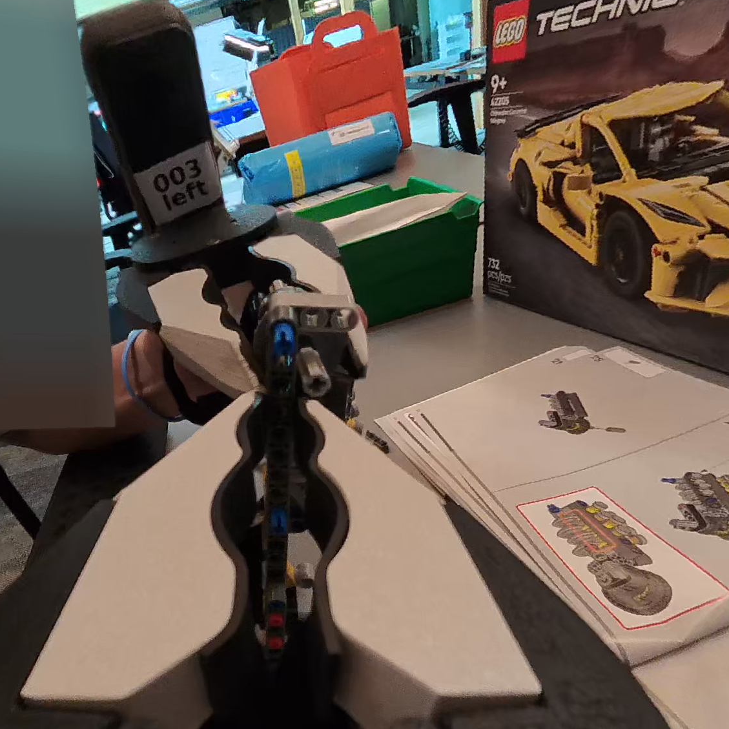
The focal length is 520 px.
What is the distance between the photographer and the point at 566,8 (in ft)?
1.538

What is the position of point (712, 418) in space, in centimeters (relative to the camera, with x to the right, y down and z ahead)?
(22.3, 4.2, 37.9)

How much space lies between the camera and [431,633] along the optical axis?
68mm

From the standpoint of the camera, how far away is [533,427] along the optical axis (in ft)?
1.347

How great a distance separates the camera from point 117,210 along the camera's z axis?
105.10 inches

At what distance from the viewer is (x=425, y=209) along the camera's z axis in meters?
0.599

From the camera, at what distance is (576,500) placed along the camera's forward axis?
334 millimetres

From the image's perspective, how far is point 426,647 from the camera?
66mm

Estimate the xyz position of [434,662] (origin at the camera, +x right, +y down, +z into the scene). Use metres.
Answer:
(0.009, 0.039, 0.064)

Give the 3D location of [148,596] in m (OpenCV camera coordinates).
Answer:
(-0.032, 0.034, 0.068)

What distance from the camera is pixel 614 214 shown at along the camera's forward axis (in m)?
0.476

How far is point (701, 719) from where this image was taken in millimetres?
216
